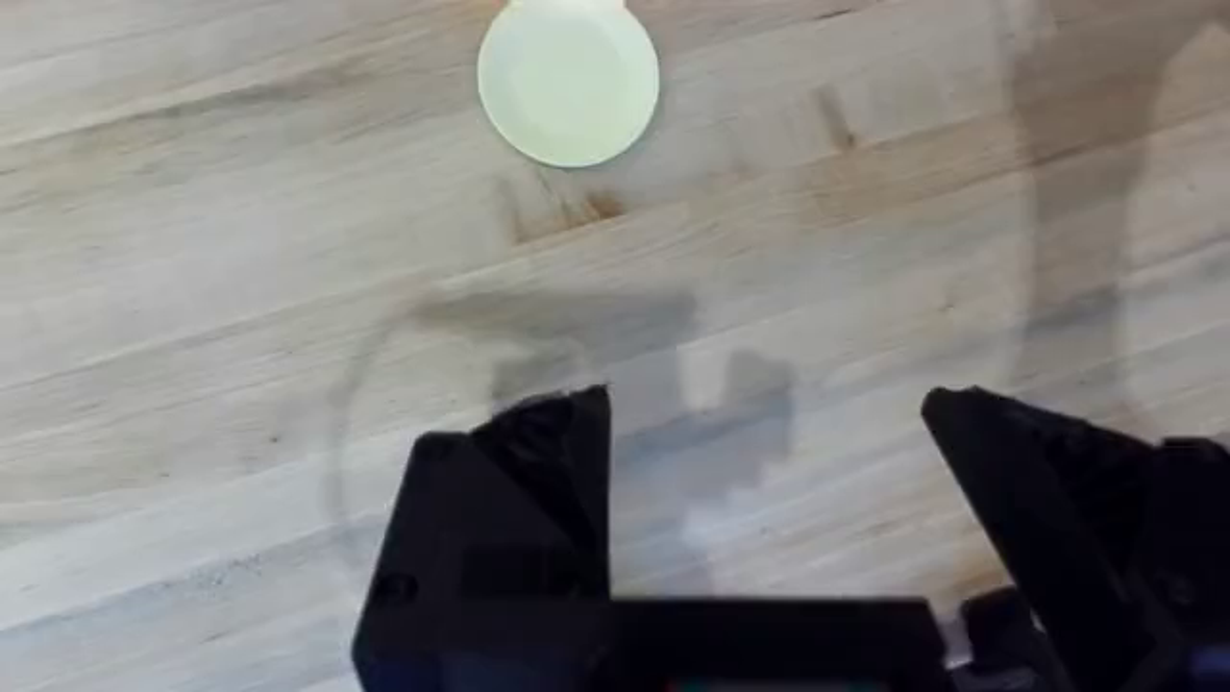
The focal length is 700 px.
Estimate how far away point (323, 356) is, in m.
0.436
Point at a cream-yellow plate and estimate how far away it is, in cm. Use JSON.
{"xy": [565, 56], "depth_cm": 44.5}
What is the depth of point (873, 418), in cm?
47.3
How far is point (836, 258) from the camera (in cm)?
47.0
